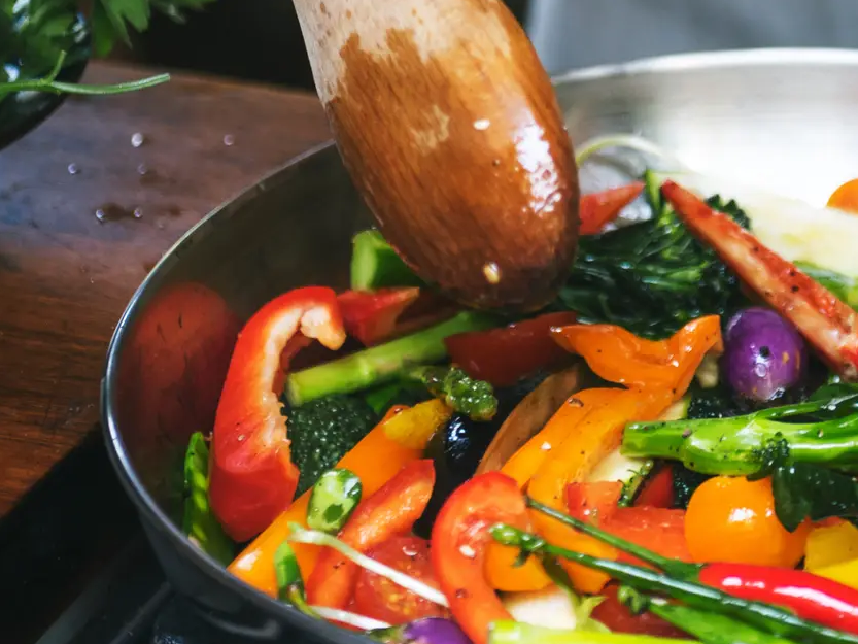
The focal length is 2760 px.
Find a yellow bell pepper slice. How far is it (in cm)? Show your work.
Pixel: (364, 467)
Edges: (241, 578), (441, 400)
Apparent span = √((441 - 241)² + (578 - 400)²) = 268 px
Actual span ≈ 6.8 cm
Depth = focal length · actual span / apparent span = 2760 · 6.8 / 268 = 70.0 cm
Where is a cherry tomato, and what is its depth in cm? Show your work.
Pixel: (740, 524)
Edges: (686, 505), (803, 548)
Apparent span = √((803 - 686)² + (548 - 505)²) = 125 px
Actual span ≈ 3.0 cm
Depth = focal length · actual span / apparent span = 2760 · 3.0 / 125 = 66.2 cm
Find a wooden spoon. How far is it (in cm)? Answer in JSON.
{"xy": [370, 12], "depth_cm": 71.6}
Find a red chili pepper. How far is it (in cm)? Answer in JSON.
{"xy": [847, 612], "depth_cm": 62.4}
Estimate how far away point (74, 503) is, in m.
0.724
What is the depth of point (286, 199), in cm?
75.8
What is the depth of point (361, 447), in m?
0.706
